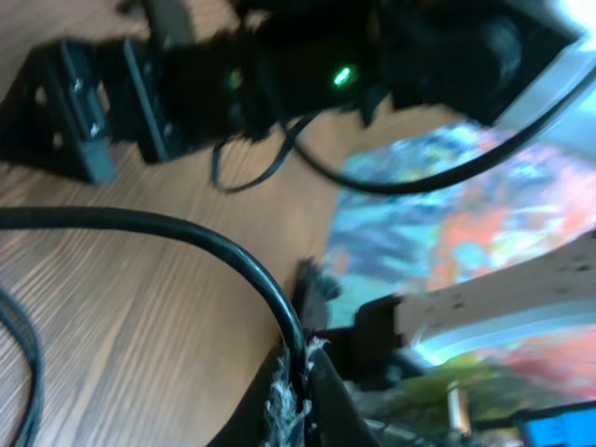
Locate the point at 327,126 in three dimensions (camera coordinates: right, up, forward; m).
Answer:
(0.062, 0.206, 0.854)

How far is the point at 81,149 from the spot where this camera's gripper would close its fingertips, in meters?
0.158

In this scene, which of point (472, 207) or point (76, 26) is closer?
point (76, 26)

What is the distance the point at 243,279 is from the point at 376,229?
67.5cm

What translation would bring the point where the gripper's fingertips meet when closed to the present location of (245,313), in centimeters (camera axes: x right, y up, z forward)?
(-6.0, -6.8, 36.4)

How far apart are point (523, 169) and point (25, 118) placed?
95.2 centimetres

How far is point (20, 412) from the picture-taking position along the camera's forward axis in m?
0.244

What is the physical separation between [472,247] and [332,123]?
50.5 cm

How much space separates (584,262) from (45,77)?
14.93 inches

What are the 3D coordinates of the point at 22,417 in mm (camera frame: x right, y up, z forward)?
(-167, -118, 244)

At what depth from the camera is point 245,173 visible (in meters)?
0.528

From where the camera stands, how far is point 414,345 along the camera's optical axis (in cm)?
37.8

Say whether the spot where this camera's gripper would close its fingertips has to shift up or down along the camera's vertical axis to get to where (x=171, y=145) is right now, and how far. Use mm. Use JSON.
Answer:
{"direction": "up", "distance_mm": 76}

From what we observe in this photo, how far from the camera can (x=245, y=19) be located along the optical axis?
218 mm

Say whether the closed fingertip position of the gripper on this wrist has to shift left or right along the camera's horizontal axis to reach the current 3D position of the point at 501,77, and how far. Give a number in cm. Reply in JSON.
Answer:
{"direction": "right", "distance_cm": 9.2}

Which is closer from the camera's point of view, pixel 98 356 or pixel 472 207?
pixel 98 356

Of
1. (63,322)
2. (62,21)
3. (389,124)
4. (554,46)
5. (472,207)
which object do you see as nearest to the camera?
(554,46)

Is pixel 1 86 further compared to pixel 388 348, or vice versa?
pixel 388 348

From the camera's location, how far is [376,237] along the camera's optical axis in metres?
1.102

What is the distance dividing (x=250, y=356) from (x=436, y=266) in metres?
0.796

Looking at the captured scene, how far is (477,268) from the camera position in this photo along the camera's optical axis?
1087 millimetres

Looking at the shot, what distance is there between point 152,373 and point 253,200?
0.258m

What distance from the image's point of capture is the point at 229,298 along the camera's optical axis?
0.441 metres

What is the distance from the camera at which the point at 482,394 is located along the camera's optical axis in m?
1.484

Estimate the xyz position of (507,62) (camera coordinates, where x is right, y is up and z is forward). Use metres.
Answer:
(0.093, 0.071, 0.176)

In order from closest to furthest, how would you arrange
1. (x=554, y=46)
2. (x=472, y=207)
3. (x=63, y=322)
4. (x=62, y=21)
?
(x=554, y=46) → (x=63, y=322) → (x=62, y=21) → (x=472, y=207)

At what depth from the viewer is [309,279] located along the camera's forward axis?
0.571 metres
